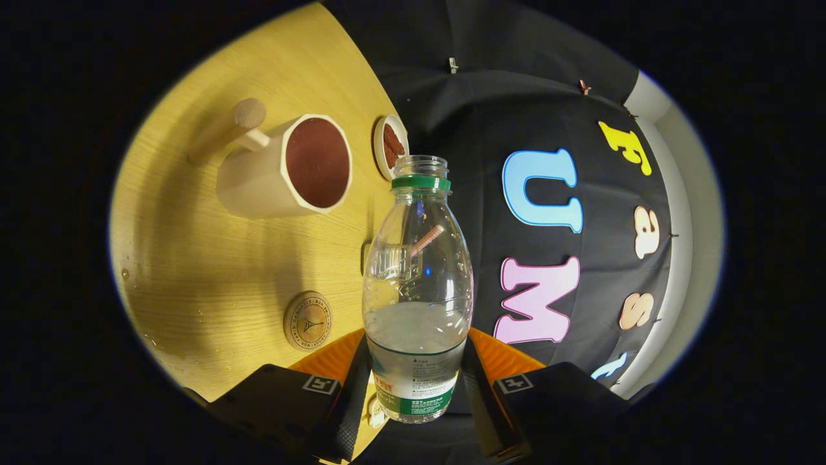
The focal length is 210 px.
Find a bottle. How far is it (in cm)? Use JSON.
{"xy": [417, 292], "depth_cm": 9.5}
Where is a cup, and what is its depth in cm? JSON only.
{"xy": [288, 179], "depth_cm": 8.0}
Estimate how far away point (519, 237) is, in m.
0.596
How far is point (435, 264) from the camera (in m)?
0.097
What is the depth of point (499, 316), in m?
0.589
